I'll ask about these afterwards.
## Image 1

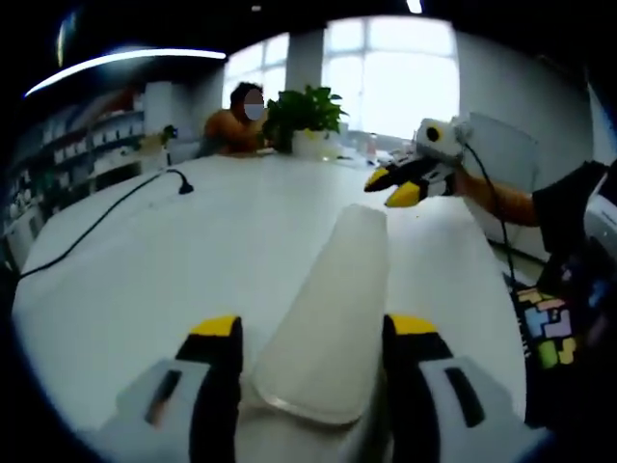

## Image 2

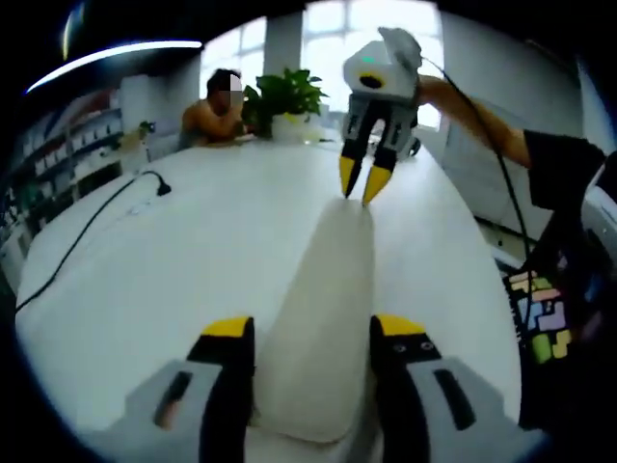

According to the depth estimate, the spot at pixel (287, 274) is 177 mm from the camera.
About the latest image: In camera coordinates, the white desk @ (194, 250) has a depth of 195 mm.
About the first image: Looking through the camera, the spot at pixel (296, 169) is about 628 mm away.
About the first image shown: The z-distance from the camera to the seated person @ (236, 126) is 926 mm.
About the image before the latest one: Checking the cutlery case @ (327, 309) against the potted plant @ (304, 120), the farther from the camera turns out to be the potted plant.
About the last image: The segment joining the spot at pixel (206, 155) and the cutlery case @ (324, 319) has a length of 751 mm.
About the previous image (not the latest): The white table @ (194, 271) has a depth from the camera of 170 mm.
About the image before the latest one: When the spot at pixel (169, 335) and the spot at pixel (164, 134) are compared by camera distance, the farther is the spot at pixel (164, 134).
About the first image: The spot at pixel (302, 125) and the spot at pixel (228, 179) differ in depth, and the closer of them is the spot at pixel (228, 179).
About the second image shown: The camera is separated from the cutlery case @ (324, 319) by 121 mm.
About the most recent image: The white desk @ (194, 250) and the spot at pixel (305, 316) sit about 150 mm from each other.
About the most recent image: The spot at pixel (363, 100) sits 195 mm from the camera.
